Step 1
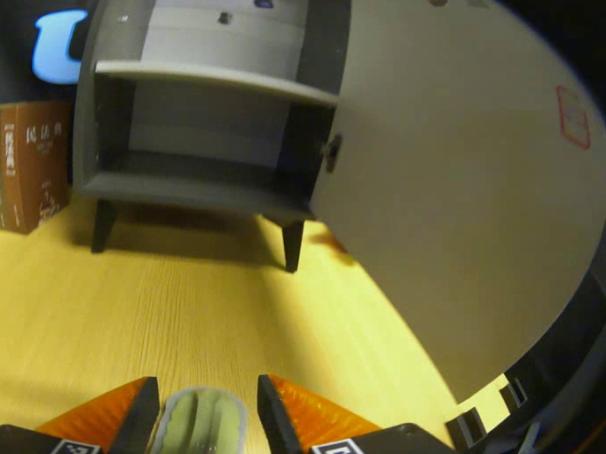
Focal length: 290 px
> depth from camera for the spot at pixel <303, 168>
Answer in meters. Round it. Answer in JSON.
{"result_m": 0.51}
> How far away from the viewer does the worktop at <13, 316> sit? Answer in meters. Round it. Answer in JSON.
{"result_m": 0.18}
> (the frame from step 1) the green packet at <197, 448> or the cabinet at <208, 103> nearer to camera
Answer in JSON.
{"result": "green packet"}
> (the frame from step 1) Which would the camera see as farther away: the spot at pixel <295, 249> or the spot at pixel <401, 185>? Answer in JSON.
{"result": "spot at pixel <295, 249>"}
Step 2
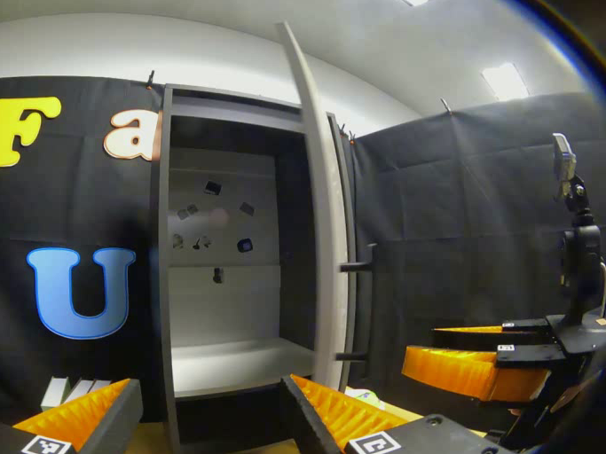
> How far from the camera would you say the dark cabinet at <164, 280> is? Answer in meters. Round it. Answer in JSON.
{"result_m": 0.39}
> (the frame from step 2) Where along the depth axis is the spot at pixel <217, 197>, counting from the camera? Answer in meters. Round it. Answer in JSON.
{"result_m": 0.79}
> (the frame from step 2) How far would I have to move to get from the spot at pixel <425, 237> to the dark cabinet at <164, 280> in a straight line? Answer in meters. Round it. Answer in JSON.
{"result_m": 1.23}
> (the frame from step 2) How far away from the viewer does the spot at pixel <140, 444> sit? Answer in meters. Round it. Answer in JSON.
{"result_m": 0.45}
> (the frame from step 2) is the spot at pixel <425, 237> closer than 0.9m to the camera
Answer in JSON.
{"result": false}
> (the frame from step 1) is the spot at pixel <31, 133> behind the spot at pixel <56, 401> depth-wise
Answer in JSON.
{"result": true}
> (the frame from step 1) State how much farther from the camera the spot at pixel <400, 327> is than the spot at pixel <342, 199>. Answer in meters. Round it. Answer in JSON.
{"result_m": 0.10}
